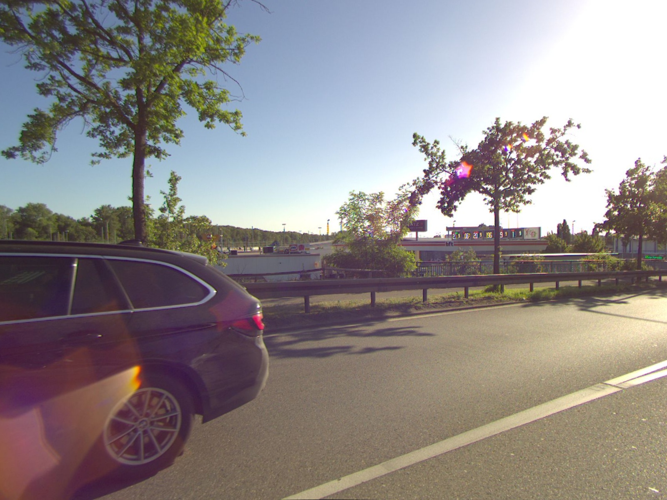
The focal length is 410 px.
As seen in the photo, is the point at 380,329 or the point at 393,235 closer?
the point at 380,329

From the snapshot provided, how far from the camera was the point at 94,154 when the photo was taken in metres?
7.91

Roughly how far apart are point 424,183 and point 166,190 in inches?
342

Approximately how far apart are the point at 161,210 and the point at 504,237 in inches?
1144

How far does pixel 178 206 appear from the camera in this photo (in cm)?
1243

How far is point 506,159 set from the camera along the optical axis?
550 inches

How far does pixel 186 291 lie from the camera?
332 cm

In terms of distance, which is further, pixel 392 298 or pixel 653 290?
pixel 653 290

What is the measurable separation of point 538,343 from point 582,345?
75cm

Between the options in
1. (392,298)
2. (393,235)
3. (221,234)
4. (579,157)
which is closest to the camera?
(392,298)

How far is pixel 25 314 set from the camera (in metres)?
3.60

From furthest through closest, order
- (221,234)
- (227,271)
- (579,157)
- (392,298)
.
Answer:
(221,234)
(579,157)
(392,298)
(227,271)

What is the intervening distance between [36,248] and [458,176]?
13270 mm

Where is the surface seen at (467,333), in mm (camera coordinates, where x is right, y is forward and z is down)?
(2467, 7548, 1477)

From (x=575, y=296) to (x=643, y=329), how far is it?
6.14 meters

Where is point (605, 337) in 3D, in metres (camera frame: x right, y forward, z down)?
(5.12, 7.74, 1.58)

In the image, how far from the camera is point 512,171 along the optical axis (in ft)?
48.1

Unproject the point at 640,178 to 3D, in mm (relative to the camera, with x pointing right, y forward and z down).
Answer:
(16383, 22035, -3675)

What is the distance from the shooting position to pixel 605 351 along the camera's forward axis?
6594mm

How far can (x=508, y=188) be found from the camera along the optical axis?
14.1 metres

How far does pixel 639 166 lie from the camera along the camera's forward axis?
2274cm

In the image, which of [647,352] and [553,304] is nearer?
[647,352]

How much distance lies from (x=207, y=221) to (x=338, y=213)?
5.82 meters
